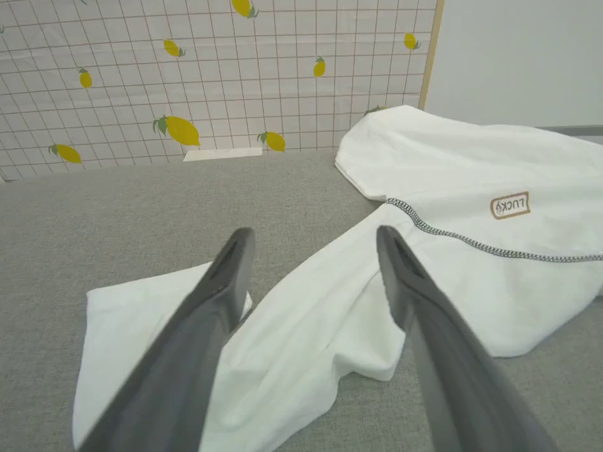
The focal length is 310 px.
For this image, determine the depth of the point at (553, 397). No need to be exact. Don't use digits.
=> seventeen centimetres
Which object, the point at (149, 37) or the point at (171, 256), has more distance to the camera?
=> the point at (149, 37)
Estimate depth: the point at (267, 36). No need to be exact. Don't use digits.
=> seventy-four centimetres
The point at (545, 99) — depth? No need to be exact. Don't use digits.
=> one hundred eight centimetres
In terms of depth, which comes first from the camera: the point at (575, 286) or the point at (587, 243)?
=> the point at (575, 286)
